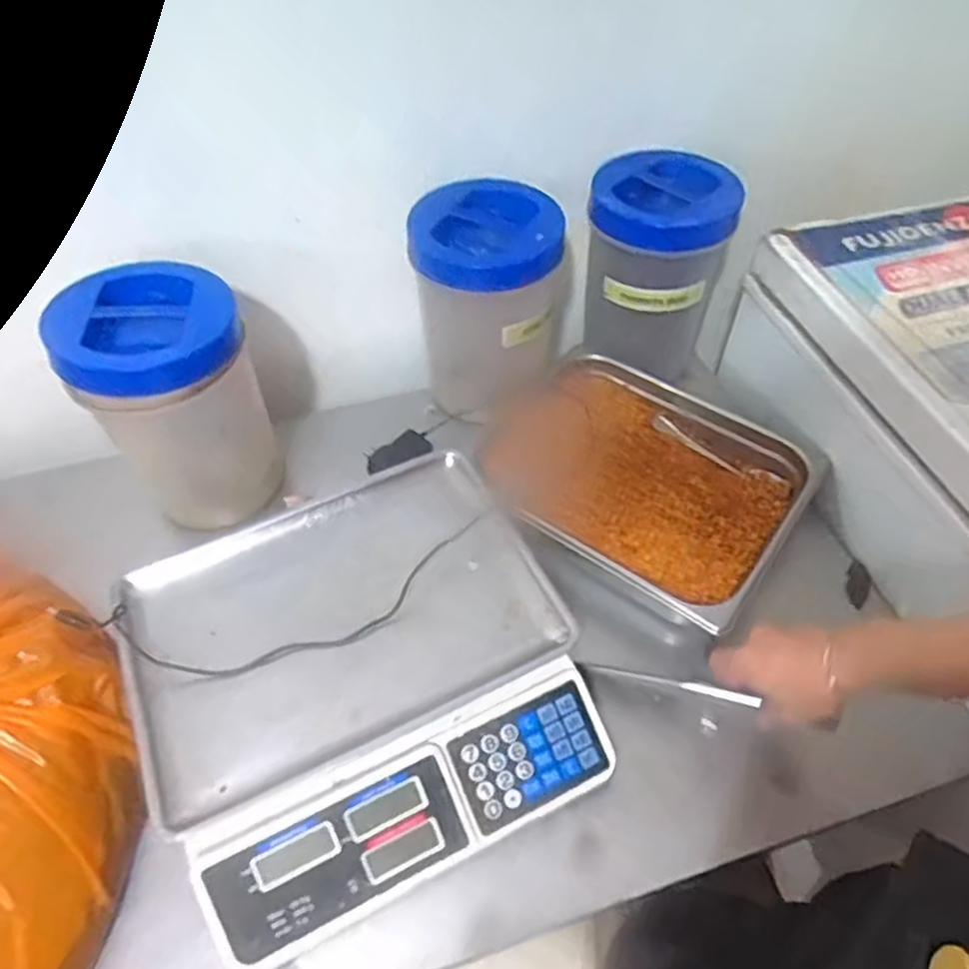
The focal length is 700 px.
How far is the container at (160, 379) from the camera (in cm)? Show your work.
Edges: (127, 263), (207, 531)
Real span ~ 28.3 cm
Span in the image = sqrt((207 - 127)**2 + (531 - 263)**2) = 280 px
Distance = focal length * real span / span in the image = 700 * 28.3 / 280 = 70.8 cm
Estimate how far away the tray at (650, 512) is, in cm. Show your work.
Edges: (516, 400), (774, 559)
Real span ~ 33.4 cm
Span in the image = sqrt((774 - 516)**2 + (559 - 400)**2) = 303 px
Distance = focal length * real span / span in the image = 700 * 33.4 / 303 = 77.2 cm
